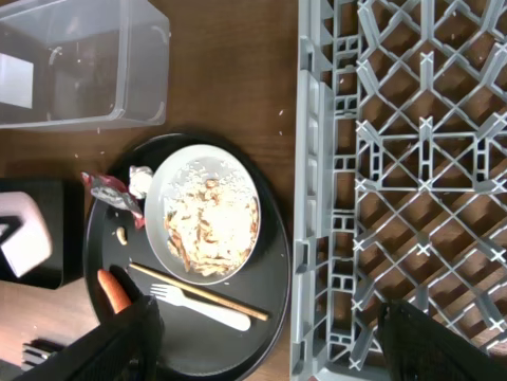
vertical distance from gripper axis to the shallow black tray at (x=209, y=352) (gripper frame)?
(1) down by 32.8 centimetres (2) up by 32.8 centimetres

(1) down by 32.8 centimetres

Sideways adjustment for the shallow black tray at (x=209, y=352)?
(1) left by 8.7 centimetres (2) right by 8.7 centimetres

(1) left by 8.7 centimetres

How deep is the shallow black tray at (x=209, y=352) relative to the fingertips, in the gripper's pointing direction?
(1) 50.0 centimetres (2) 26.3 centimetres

(2) 26.3 centimetres

